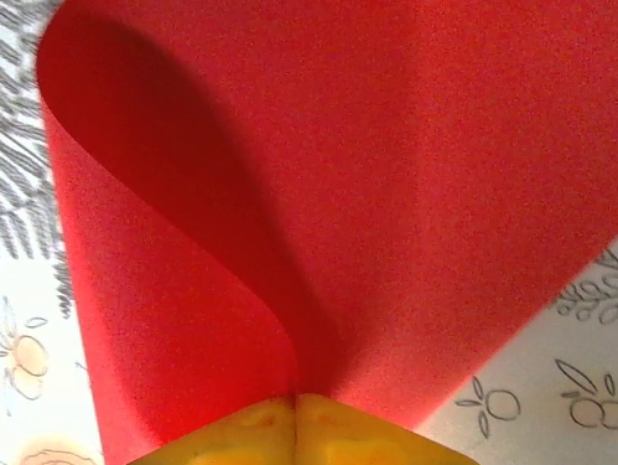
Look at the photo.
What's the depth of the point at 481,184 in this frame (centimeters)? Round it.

8 centimeters

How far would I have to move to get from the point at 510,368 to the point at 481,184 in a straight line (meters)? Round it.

0.03 meters

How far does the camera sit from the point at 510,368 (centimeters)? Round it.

8 centimeters

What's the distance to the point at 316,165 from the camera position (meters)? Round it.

0.08 meters

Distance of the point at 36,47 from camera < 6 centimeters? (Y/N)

N

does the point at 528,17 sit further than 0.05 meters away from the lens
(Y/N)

Y

